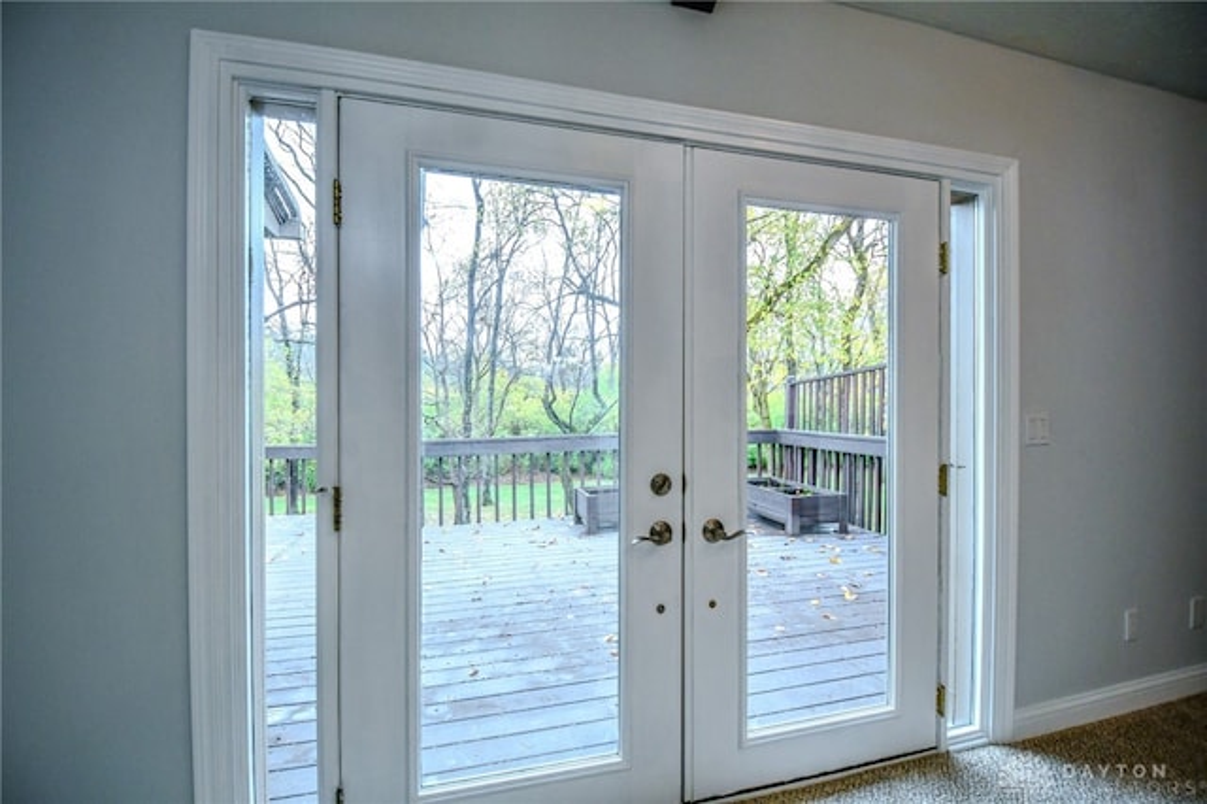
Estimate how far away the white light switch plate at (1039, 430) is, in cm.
204.7
